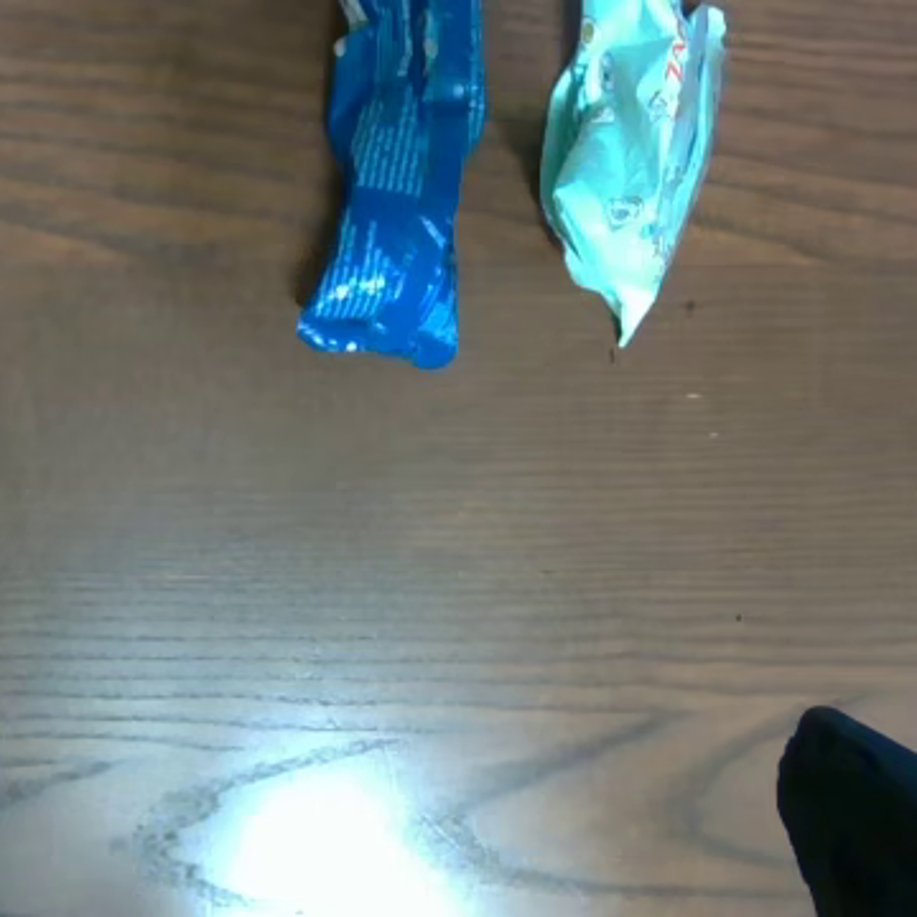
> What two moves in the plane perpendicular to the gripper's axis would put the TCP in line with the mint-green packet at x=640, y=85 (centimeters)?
8.8 centimeters to the right, 6.3 centimeters up.
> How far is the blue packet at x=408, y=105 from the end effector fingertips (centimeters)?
Approximately 23.9 centimeters.
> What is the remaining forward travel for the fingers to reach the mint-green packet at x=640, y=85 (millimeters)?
Approximately 239 millimeters.
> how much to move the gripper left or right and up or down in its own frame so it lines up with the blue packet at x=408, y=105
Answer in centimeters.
0.8 centimeters to the right, 5.7 centimeters up.
